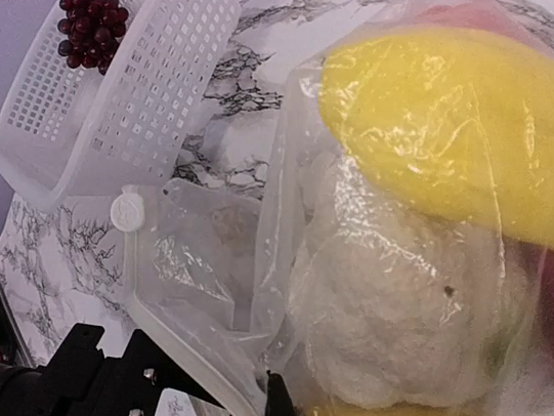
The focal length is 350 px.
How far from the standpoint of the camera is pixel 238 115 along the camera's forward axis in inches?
10.50

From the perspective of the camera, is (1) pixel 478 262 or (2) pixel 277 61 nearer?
(1) pixel 478 262

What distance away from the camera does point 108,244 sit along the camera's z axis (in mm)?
317

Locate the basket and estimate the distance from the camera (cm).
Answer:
(138, 94), 20.9 cm

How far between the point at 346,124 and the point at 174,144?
18.6cm

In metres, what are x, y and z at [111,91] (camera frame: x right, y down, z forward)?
(-0.095, -0.068, 0.181)

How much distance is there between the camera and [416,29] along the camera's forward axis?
4.33 inches

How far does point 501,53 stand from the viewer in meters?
0.098

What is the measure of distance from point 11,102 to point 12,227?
0.251 meters

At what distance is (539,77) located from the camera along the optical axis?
9.3cm

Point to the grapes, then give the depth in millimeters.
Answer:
[87,17], 335 millimeters

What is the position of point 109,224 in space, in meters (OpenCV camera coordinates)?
(-0.167, 0.017, 0.324)

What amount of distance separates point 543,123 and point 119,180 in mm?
237

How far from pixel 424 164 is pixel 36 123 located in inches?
19.55

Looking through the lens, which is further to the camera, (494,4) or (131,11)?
(131,11)

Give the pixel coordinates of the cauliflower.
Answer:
(403, 310)

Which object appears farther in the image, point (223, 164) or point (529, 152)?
point (223, 164)

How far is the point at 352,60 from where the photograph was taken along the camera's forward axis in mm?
115

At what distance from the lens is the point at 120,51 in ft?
0.607

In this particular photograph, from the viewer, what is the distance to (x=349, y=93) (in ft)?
0.384
